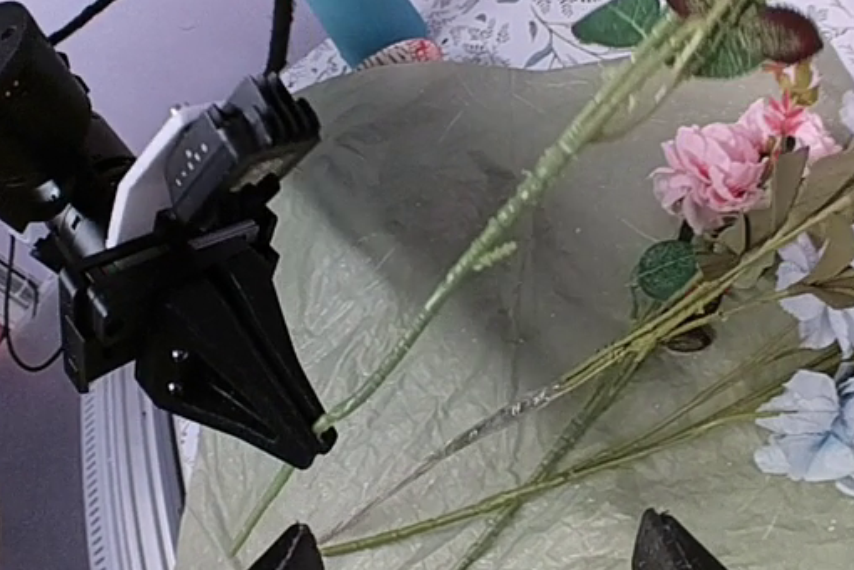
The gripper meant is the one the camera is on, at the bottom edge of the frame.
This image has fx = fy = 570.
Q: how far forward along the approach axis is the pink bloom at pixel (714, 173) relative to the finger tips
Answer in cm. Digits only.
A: 20.9
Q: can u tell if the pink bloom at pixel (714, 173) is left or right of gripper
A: right
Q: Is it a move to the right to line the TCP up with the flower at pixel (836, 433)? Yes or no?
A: yes
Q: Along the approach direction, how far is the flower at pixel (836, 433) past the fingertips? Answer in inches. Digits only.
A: 3.7
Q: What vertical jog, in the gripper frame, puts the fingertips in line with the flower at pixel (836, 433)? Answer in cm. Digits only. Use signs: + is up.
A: -7.2
